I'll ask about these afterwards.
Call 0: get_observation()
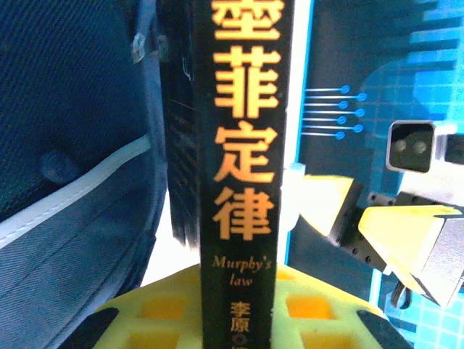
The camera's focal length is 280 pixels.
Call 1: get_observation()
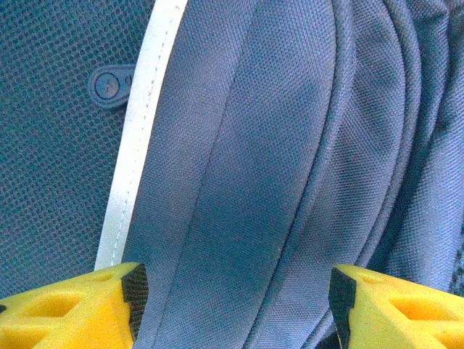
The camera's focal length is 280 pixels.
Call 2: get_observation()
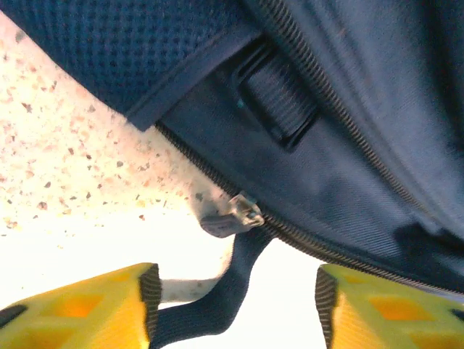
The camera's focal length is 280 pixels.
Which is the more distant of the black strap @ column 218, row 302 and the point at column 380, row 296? The black strap @ column 218, row 302
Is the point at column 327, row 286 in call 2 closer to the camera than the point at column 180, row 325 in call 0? No
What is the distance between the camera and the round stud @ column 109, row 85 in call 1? 9.3 centimeters
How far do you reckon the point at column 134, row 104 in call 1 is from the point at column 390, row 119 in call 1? 8.3 centimeters
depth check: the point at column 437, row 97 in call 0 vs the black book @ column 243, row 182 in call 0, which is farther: The point at column 437, row 97 in call 0
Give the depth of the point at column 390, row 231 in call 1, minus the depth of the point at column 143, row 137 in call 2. -2.4 centimeters
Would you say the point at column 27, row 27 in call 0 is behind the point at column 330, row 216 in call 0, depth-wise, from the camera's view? No
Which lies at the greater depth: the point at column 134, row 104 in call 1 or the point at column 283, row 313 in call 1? The point at column 283, row 313 in call 1
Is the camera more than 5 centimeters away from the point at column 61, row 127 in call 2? Yes
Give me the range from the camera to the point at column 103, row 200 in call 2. 12.5 centimeters
